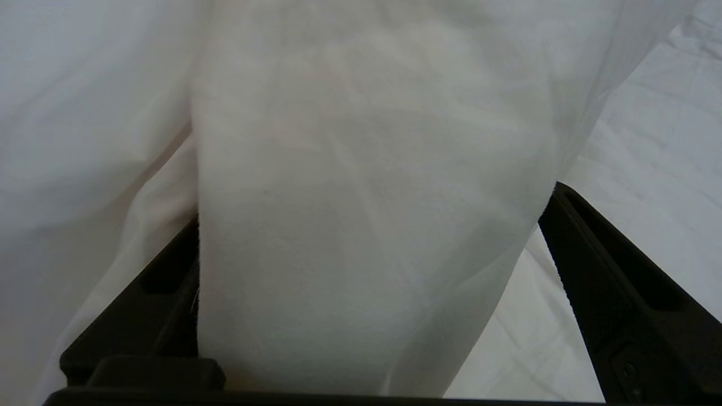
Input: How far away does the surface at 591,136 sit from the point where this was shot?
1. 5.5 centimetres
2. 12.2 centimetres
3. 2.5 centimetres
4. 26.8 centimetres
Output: 4
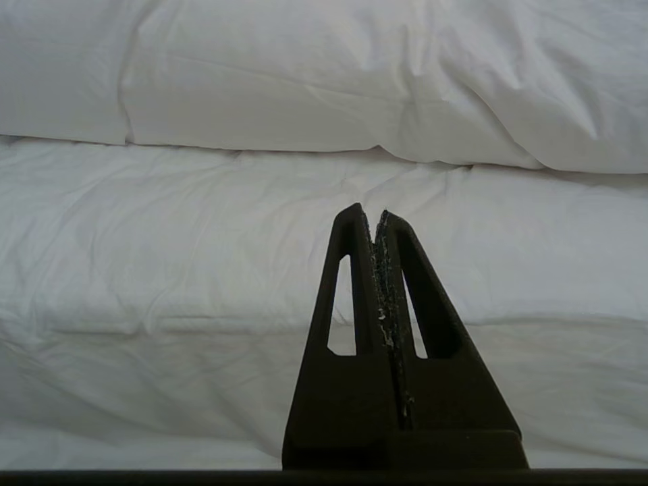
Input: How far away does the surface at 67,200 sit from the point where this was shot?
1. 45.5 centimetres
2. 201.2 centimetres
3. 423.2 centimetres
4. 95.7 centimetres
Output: 1
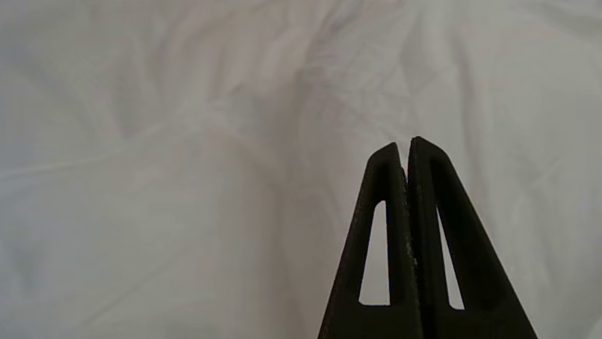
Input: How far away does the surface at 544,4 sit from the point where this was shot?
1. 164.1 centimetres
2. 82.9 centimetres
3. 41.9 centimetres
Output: 3
